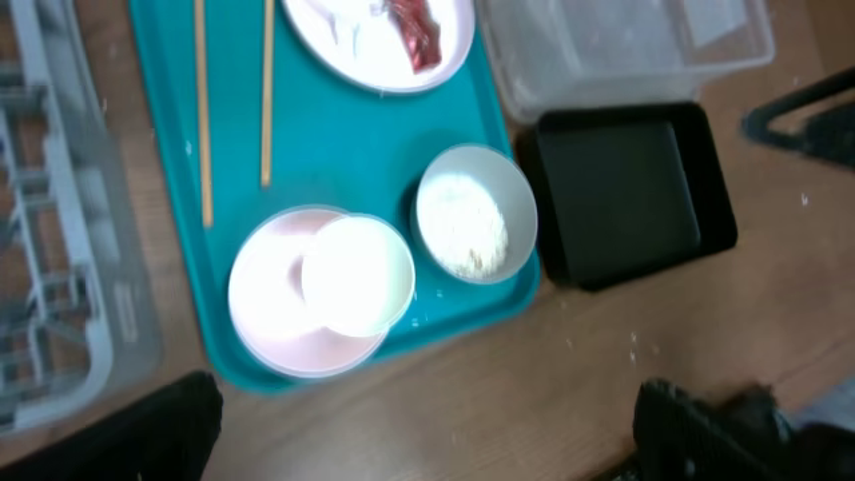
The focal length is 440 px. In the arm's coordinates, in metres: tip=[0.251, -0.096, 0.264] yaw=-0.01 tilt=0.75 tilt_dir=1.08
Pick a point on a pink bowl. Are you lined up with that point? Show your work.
Pink bowl: pixel (295, 346)
Spot straight below the gripper: (293, 346)
Gap right in the image ~ 0.002 m
Gap up in the image ~ -0.001 m
Image right, in the arm's axes = (cos(yaw), sin(yaw)) = (cos(-0.01), sin(-0.01)) = (1.000, -0.010)
Image up, in the arm's axes = (-sin(yaw), cos(yaw)) = (0.010, 1.000)
Move = gap right * image right + gap up * image up = 0.002 * (1.000, -0.010) + (-0.001) * (0.010, 1.000) = (0.002, -0.001) m
Target = tip + move = (0.251, -0.096) + (0.002, -0.001) = (0.253, -0.097) m
Length of the move = sqrt(0.002**2 + (-0.001)**2) = 0.002 m
Lined up (within 0.02 m)? 0.002 < 0.02, so yes
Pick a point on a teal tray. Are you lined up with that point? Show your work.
Teal tray: pixel (361, 139)
Spot straight below the gripper: (293, 346)
Gap right in the image ~ 0.049 m
Gap up in the image ~ 0.179 m
Image right, in the arm's axes = (cos(yaw), sin(yaw)) = (cos(-0.01), sin(-0.01)) = (1.000, -0.010)
Image up, in the arm's axes = (-sin(yaw), cos(yaw)) = (0.010, 1.000)
Move = gap right * image right + gap up * image up = 0.049 * (1.000, -0.010) + 0.179 * (0.010, 1.000) = (0.051, 0.179) m
Target = tip + move = (0.251, -0.096) + (0.051, 0.179) = (0.302, 0.083) m
Length of the move = sqrt(0.051**2 + 0.179**2) = 0.186 m
Lined up (within 0.02 m)? 0.186 >= 0.02, so no
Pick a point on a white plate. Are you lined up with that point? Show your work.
White plate: pixel (366, 55)
Spot straight below the gripper: (293, 346)
Gap right in the image ~ 0.047 m
Gap up in the image ~ 0.256 m
Image right, in the arm's axes = (cos(yaw), sin(yaw)) = (cos(-0.01), sin(-0.01)) = (1.000, -0.010)
Image up, in the arm's axes = (-sin(yaw), cos(yaw)) = (0.010, 1.000)
Move = gap right * image right + gap up * image up = 0.047 * (1.000, -0.010) + 0.256 * (0.010, 1.000) = (0.050, 0.256) m
Target = tip + move = (0.251, -0.096) + (0.050, 0.256) = (0.301, 0.160) m
Length of the move = sqrt(0.050**2 + 0.256**2) = 0.261 m
Lined up (within 0.02 m)? 0.261 >= 0.02, so no
